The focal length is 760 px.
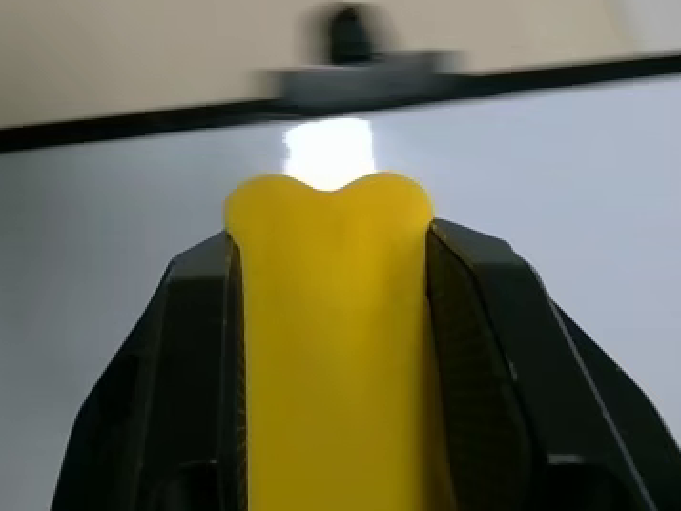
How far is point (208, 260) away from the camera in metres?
0.090

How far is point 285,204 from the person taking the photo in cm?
10.2

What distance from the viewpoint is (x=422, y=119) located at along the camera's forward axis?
131 millimetres

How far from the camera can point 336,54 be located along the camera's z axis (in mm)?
133

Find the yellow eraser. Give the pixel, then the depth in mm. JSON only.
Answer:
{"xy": [327, 378], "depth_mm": 91}

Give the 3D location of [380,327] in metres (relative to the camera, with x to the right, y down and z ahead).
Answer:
(0.005, 0.009, 0.095)

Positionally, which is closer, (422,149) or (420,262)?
(420,262)

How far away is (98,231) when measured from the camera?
0.384ft

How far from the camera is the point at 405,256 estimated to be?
10.0 centimetres

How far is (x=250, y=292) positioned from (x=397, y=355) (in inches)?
0.77

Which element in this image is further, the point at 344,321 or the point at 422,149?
the point at 422,149

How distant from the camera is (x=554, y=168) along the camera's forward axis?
131 mm

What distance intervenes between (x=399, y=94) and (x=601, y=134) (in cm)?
3.5

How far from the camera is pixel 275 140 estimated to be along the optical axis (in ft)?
0.415

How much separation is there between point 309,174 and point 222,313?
51mm

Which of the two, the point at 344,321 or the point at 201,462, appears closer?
the point at 201,462

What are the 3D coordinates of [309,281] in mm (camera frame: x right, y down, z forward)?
(-4, 3, 96)
